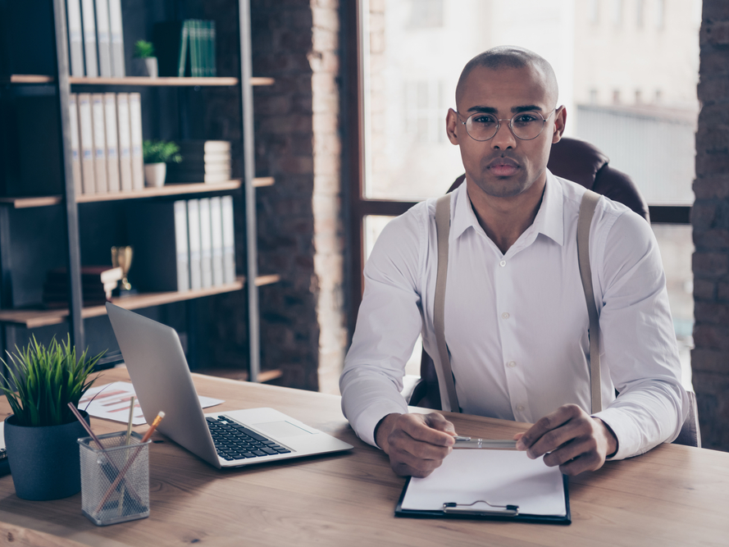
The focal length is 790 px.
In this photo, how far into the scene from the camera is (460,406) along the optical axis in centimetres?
167

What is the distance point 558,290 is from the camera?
5.12ft

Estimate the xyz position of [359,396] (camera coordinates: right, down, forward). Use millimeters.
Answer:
(-8, 208, 1346)

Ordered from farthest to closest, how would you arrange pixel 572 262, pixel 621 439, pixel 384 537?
pixel 572 262 > pixel 621 439 > pixel 384 537

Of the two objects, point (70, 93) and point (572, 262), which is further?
point (70, 93)

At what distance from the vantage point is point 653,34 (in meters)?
2.77

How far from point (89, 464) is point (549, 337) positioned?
36.3 inches

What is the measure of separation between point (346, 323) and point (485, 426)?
2.19 meters

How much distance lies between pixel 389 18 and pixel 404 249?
200 centimetres

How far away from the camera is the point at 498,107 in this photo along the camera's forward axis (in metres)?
1.56

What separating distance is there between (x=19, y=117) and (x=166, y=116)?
2.66 feet

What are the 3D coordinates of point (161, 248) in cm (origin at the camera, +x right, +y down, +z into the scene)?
(-75, -9, 293)

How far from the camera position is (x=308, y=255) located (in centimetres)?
331

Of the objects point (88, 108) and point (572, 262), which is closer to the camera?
point (572, 262)

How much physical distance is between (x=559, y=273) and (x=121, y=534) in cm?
96

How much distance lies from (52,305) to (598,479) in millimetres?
1980

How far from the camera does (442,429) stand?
1185mm

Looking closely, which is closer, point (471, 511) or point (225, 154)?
point (471, 511)

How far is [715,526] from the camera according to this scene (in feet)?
3.18

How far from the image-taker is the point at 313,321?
335 cm

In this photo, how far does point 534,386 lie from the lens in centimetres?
160

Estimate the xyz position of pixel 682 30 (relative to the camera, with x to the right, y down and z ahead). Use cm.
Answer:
(107, -82, 270)

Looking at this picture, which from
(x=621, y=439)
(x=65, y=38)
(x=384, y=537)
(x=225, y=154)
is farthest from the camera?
(x=225, y=154)
